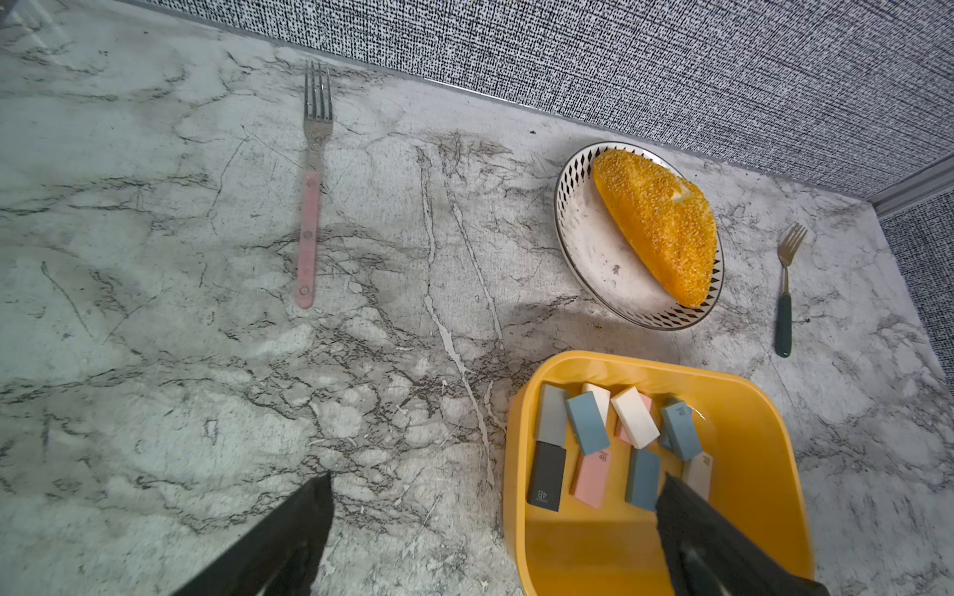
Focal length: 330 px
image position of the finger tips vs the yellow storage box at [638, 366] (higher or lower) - lower
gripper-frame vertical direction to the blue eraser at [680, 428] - down
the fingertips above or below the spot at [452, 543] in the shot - above
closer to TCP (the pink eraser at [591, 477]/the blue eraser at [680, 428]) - the pink eraser
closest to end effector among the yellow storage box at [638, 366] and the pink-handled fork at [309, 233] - the yellow storage box
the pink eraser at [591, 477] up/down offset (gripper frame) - down: 0.152 m
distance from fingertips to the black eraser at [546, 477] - 0.184 m
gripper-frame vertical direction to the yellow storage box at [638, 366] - down
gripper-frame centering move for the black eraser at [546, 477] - right: 0.046 m / down: 0.140 m
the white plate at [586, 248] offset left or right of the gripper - right: 0.102 m
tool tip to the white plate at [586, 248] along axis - 0.269 m
